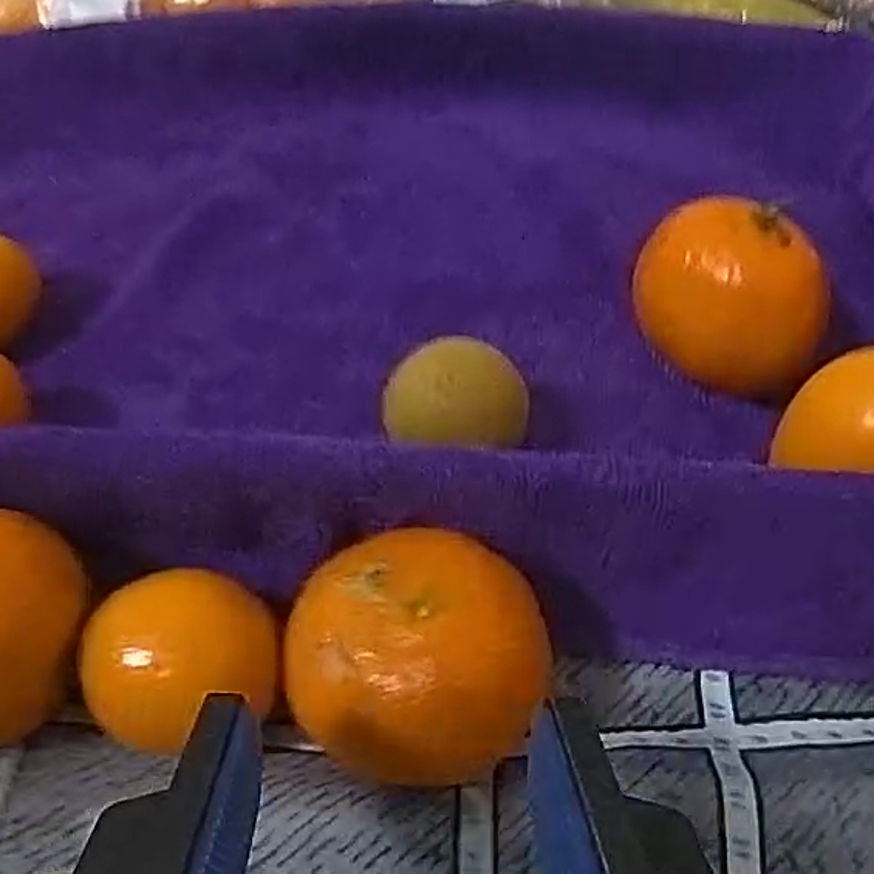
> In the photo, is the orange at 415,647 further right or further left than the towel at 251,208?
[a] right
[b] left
a
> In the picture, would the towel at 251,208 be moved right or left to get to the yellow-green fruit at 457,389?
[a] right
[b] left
a
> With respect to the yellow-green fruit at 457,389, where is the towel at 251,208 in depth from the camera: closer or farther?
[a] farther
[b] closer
a
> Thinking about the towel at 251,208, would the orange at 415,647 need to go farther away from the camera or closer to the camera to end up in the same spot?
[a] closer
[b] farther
b
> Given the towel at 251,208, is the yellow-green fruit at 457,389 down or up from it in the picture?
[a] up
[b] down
b
